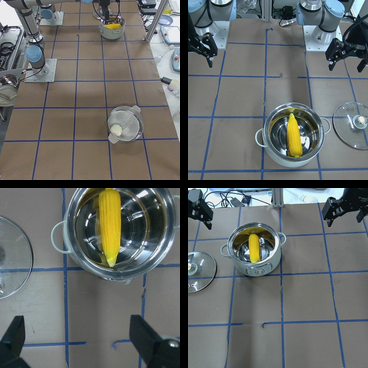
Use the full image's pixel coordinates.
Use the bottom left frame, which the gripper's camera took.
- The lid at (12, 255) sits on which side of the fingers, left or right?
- left
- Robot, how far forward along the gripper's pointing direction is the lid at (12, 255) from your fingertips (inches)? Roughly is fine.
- approximately 14 in
